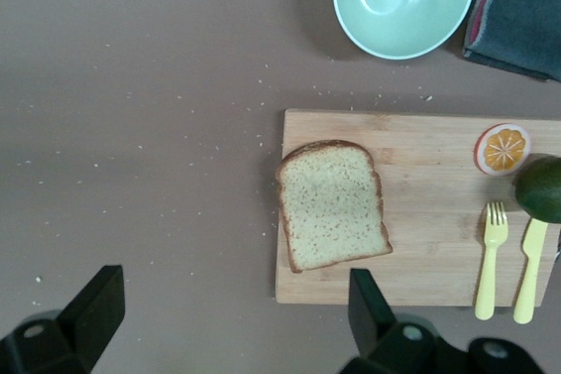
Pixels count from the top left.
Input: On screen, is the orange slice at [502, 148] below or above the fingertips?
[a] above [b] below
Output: [a]
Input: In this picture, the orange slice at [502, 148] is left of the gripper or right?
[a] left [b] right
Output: [b]
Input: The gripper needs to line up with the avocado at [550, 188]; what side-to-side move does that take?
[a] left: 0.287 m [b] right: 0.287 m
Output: [b]
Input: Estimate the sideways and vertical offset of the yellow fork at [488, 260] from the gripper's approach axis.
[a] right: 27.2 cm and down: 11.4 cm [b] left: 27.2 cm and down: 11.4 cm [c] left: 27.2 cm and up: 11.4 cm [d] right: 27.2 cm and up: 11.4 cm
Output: [a]
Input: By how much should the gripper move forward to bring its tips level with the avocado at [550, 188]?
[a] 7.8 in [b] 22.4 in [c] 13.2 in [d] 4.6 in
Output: [a]
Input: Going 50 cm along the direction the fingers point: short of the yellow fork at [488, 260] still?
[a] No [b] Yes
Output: [a]
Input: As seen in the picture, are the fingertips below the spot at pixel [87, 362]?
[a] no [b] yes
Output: [a]
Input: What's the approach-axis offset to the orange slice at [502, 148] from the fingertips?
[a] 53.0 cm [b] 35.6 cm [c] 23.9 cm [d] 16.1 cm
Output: [c]
